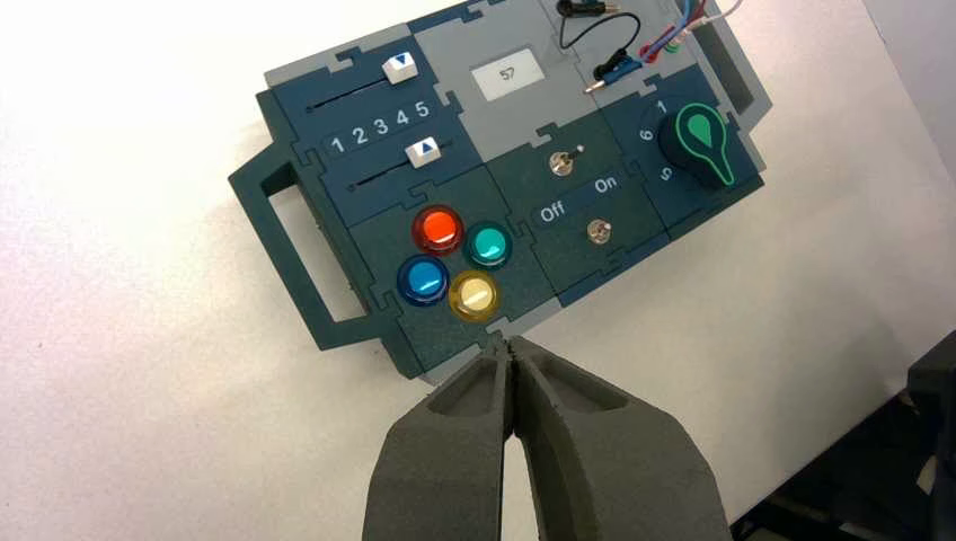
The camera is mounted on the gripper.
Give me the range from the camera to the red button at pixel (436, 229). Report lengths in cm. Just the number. 30.5
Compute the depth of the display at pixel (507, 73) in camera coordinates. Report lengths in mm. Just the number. 342
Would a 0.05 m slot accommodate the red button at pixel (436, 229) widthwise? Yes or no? yes
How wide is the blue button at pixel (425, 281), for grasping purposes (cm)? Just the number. 3.2
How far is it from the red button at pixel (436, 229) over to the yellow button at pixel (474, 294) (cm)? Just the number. 4.7
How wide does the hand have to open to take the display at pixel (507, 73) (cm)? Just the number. 2.6
